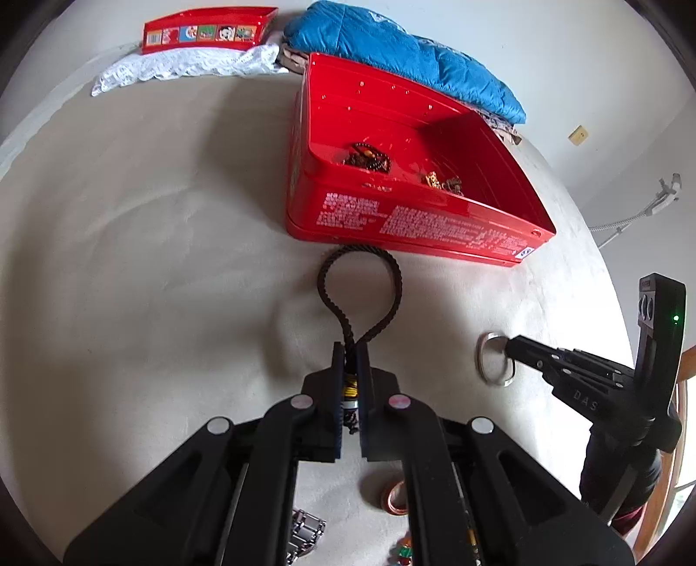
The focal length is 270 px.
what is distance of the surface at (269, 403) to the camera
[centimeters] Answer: 13 cm.
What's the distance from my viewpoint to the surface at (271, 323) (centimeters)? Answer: Close to 15 cm.
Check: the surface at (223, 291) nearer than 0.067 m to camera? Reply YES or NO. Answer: NO
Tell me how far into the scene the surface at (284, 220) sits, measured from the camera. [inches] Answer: Looks like 7 in.
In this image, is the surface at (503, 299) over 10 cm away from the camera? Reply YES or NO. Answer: YES
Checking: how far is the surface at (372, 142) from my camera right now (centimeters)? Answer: I'd estimate 27 cm.
